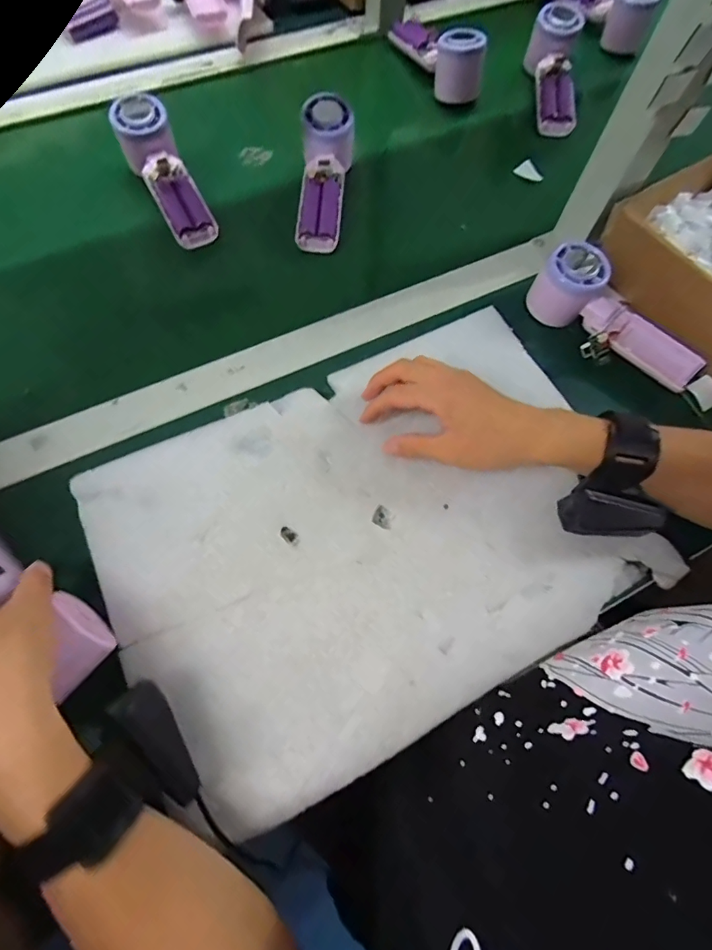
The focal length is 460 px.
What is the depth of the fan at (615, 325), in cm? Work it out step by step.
Opposite edges: (536, 275), (705, 362)
Physical span ≈ 17.1 cm
Span in pixels = √((705 − 536)² + (362 − 275)²) = 190 px
Depth = focal length × physical span / span in pixels = 460 × 17.1 / 190 = 41.4 cm
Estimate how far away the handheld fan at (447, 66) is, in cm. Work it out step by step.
Opposite edges: (388, 39), (487, 39)
Physical span ≈ 12.3 cm
Span in pixels = 487 − 388 = 99 px
Depth = focal length × physical span / span in pixels = 460 × 12.3 / 99 = 57.2 cm
